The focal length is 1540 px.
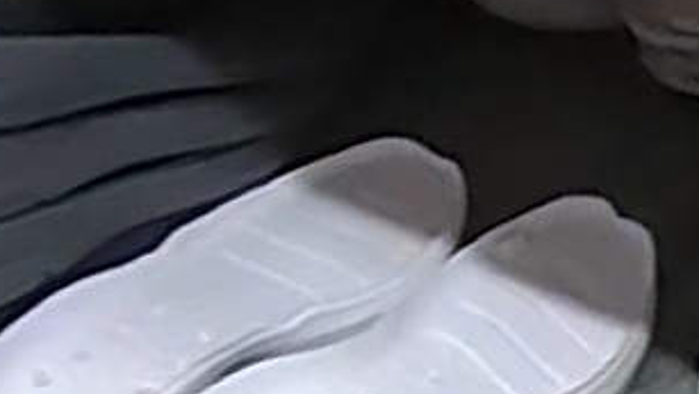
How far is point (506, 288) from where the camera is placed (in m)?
0.691

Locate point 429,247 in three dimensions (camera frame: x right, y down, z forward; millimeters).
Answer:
(37, 23, 719)

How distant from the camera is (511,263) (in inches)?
27.70

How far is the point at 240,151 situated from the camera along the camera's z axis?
28.61 inches

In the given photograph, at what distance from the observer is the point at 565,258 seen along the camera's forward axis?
695mm

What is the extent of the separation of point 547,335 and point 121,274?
0.192 meters

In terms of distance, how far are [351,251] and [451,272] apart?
52 mm

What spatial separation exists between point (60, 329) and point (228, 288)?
0.268ft

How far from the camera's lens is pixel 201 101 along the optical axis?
69.8 cm

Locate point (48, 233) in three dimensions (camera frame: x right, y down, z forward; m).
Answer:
(-0.128, 0.015, 0.665)

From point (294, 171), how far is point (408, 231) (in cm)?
6.9

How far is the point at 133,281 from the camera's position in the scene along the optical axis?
0.701 meters

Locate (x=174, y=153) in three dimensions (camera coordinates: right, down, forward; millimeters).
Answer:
(-79, -20, 700)

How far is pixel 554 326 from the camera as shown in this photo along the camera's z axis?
0.670 metres

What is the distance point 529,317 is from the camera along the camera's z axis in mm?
674

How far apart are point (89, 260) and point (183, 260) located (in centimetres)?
5.1

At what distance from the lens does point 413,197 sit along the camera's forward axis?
745mm

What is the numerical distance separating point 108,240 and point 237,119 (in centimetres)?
8.2
